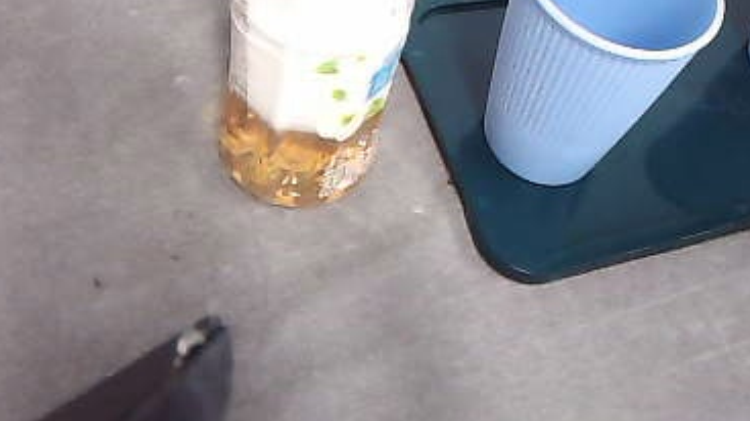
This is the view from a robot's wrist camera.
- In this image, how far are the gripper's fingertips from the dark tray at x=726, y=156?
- Roughly 35 cm.
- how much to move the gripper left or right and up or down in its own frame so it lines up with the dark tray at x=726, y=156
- 10 cm right and 11 cm down.
